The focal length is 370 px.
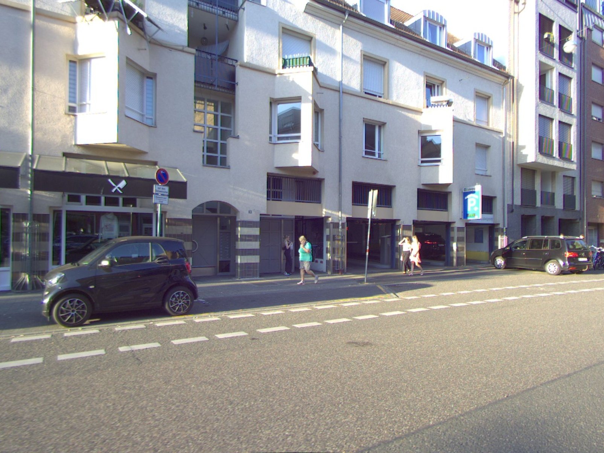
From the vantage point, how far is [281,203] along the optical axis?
14.4 m

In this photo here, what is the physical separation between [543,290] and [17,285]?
1457 cm

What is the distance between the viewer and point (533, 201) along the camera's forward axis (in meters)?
23.8

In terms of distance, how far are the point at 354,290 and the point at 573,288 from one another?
6531mm

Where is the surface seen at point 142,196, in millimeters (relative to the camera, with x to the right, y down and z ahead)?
(-5140, -915, 11867)

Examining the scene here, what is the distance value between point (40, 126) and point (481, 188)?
20.3m

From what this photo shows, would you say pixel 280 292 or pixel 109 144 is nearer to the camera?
pixel 280 292

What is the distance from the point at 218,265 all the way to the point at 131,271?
29.2ft

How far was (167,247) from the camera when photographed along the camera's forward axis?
762cm

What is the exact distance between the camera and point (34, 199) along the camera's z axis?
399 inches

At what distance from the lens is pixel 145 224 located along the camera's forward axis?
15619 mm

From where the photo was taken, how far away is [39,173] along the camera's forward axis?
9.13 m

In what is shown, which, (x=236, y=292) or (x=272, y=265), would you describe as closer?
(x=236, y=292)

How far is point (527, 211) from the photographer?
946 inches

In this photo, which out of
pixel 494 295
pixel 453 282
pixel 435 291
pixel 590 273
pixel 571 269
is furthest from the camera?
pixel 571 269

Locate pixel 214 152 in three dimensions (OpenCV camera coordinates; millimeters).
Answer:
(-3361, -2719, 14272)

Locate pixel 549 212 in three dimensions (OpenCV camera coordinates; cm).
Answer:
(1642, -90, 2483)

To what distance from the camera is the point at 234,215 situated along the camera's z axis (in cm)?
1352

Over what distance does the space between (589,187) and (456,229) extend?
16.1 metres

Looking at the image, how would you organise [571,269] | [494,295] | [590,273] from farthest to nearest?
1. [571,269]
2. [590,273]
3. [494,295]

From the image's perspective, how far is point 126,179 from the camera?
10.2 meters

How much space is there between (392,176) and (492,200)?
8.19 m

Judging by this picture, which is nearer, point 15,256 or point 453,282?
point 15,256
